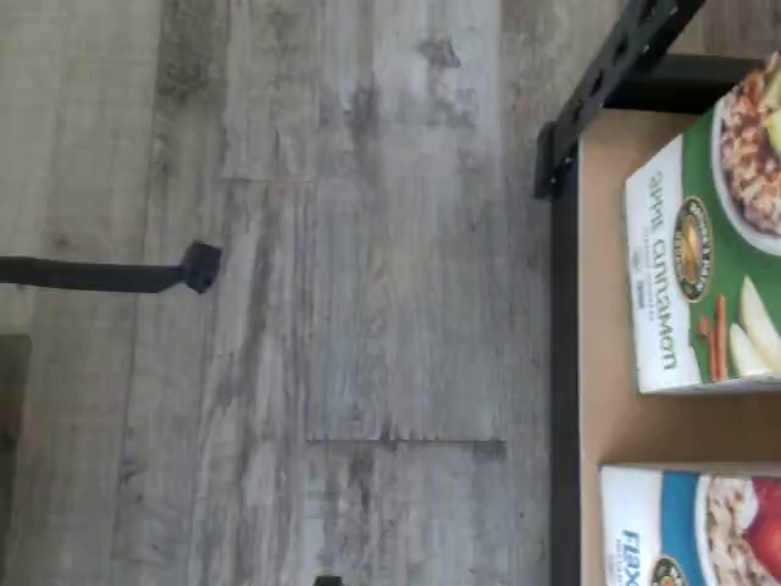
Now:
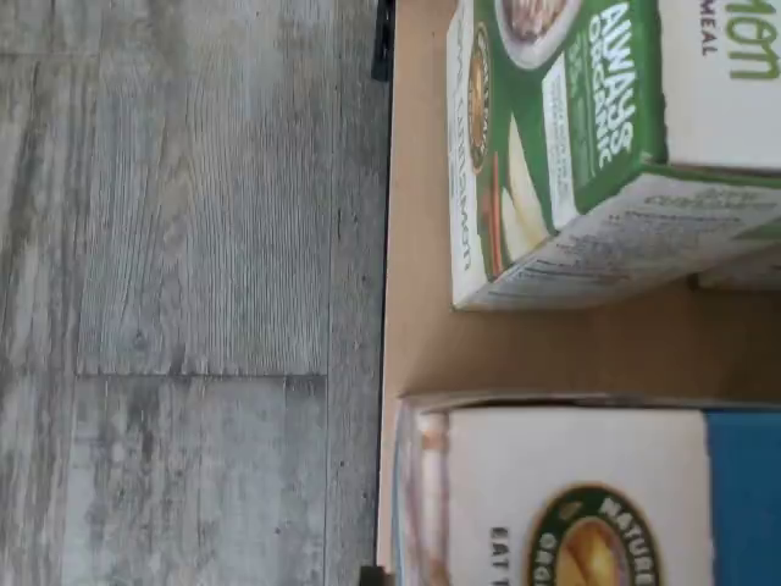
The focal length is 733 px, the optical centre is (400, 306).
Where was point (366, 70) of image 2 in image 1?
[528, 190]
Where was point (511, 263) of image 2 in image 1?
[740, 376]
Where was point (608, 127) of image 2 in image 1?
out of view
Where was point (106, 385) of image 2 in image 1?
[331, 449]
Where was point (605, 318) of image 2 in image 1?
[756, 401]
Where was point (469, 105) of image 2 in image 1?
[675, 249]
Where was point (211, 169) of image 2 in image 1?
[407, 272]
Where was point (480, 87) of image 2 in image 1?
[695, 242]
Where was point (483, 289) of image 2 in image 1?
[689, 386]
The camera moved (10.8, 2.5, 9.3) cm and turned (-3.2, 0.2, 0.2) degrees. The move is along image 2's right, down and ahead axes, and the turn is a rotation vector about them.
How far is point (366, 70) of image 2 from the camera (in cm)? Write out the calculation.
Same point in image 1: (528, 190)
Lens distortion: small
With the camera's turn undone = (528, 190) rotated by (3.2, -0.2, -0.2) degrees = (526, 147)
Shift in x = 526 - 366 = 160 px
Pixels from centre = 526 - 400 = 126 px
Depth = (focal length · move right - pixels from centre · move ahead) / shift = (733 · 10.8 - 126 · 9.3) / 160 = (7916.4 - 1171.8) / 160 = 6744.6 / 160 = 42.2 cm
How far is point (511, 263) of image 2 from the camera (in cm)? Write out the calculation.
Same point in image 1: (740, 376)
Lens distortion: small
With the camera's turn undone = (740, 376) rotated by (3.2, -0.2, -0.2) degrees = (736, 334)
Shift in x = 736 - 511 = 225 px
Pixels from centre = 736 - 400 = 336 px
Depth = (focal length · move right - pixels from centre · move ahead) / shift = (733 · 10.8 - 336 · 9.3) / 225 = (7916.4 - 3124.8) / 225 = 4791.6 / 225 = 21.3 cm
